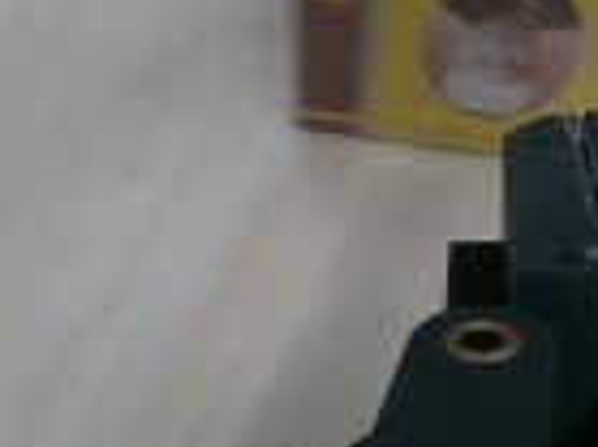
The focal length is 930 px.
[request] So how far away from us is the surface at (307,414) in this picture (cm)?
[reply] Depth: 13.4 cm.
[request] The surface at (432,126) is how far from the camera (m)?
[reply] Roughly 0.146 m from the viewpoint.
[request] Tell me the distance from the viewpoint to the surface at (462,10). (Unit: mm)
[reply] Close to 122 mm.
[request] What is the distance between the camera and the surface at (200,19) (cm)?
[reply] Close to 16.5 cm.
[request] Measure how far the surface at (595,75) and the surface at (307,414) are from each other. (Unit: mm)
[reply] About 62 mm apart.
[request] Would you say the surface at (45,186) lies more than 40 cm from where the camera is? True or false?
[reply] False.
